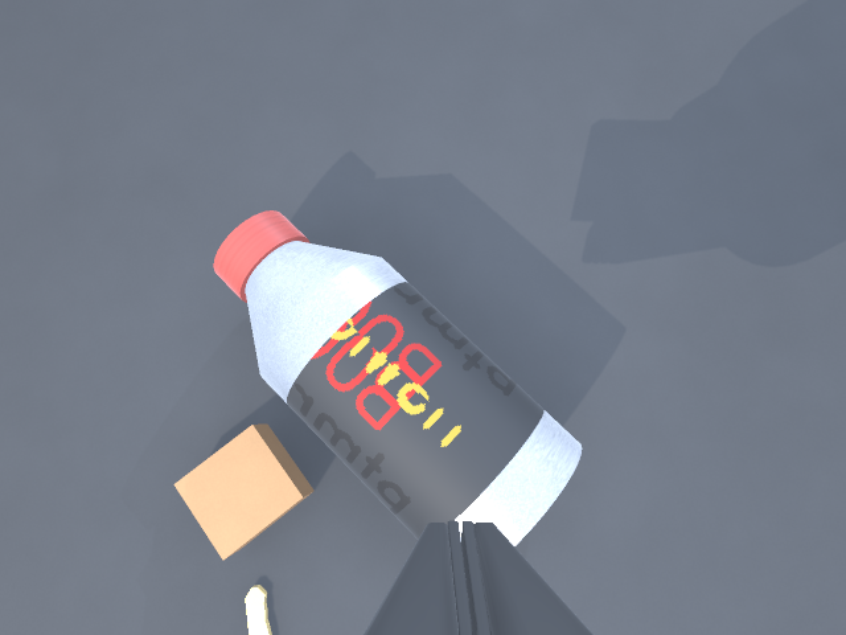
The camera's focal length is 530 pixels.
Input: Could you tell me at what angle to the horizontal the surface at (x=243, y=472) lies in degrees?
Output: 0
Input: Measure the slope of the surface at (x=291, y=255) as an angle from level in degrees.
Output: 38
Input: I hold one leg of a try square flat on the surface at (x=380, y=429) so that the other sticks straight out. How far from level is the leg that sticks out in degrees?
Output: 67
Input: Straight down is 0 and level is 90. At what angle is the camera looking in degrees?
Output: 11
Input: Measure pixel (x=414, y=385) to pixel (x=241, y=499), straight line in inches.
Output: 3.1
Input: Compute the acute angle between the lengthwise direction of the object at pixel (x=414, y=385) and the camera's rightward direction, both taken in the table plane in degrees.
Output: 44
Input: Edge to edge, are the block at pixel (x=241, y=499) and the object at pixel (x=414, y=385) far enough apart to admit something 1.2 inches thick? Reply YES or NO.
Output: NO
